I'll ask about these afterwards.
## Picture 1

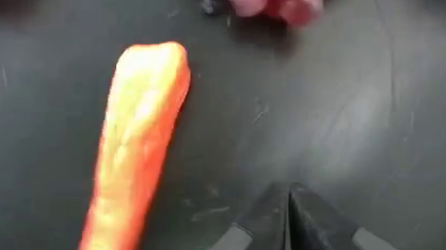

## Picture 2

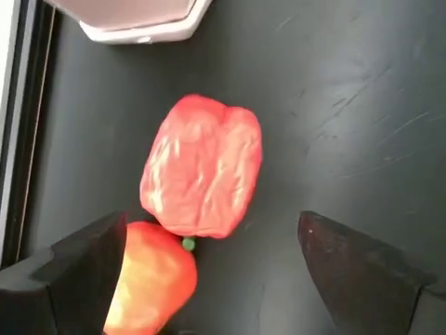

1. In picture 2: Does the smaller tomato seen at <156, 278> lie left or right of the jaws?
Pretty sure it's left.
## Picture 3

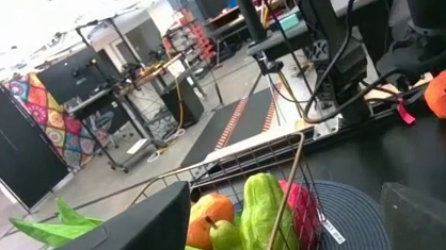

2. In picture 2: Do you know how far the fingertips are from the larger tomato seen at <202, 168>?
I estimate 58 mm.
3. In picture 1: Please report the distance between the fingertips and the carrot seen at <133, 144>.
About 73 mm from the carrot seen at <133, 144>.
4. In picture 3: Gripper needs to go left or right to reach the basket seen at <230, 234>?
Easy: left.
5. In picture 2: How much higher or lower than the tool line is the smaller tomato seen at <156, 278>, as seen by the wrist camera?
Just 64 mm down.
